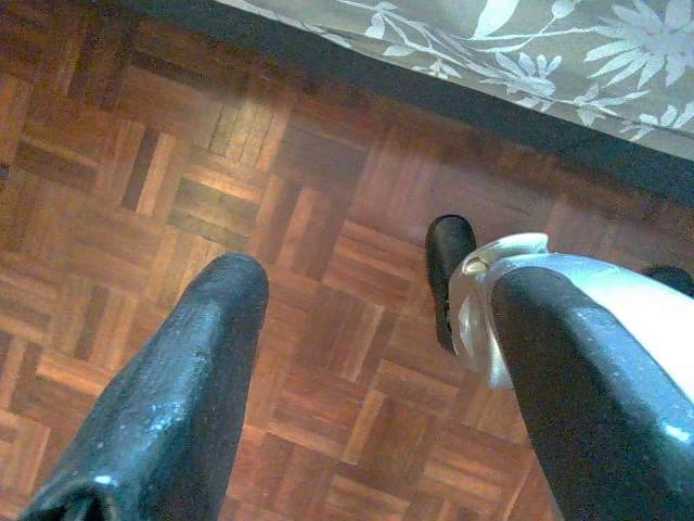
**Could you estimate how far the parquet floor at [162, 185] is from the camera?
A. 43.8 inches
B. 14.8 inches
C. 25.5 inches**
C. 25.5 inches

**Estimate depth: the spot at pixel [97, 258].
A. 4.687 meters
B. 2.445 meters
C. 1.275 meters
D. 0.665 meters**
D. 0.665 meters

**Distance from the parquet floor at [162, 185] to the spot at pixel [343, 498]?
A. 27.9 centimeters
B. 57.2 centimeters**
B. 57.2 centimeters

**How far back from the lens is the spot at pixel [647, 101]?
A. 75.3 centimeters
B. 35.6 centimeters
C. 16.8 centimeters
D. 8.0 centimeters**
B. 35.6 centimeters

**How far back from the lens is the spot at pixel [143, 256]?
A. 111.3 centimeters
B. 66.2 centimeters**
B. 66.2 centimeters

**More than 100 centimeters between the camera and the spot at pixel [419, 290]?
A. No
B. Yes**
A. No

